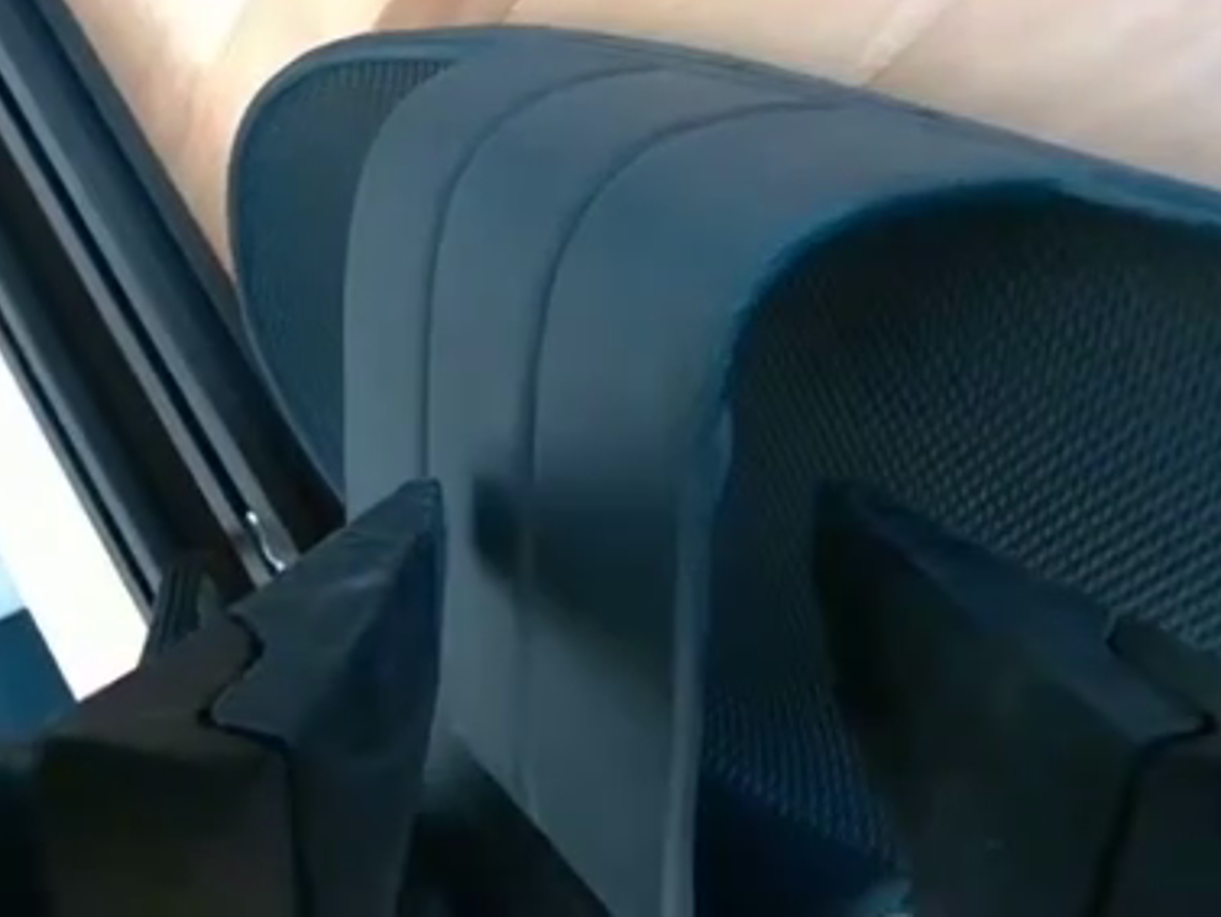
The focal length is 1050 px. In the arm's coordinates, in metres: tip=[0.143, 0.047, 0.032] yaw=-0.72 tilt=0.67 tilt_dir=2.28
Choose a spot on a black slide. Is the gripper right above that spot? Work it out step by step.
Black slide: at (885, 367)
Going straight down, the gripper lands at: (605, 528)
Error right in the image ≈ 0.018 m
Error up in the image ≈ 0.014 m
Image right, in the arm's axes = (cos(yaw), sin(yaw)) = (cos(-0.72), sin(-0.72)) = (0.752, -0.659)
Image up, in the arm's axes = (-sin(yaw), cos(yaw)) = (0.659, 0.752)
Move = error right × image right + error up × image up = 0.018 × (0.752, -0.659) + 0.014 × (0.659, 0.752) = (0.023, -0.001) m
New position = tip + move = (0.143, 0.047) + (0.023, -0.001) = (0.166, 0.046) m
Length of the move = √(0.023² + (-0.001)²) = 0.023 m
Lined up (within 0.02 m)? 0.023 ≥ 0.02, so no
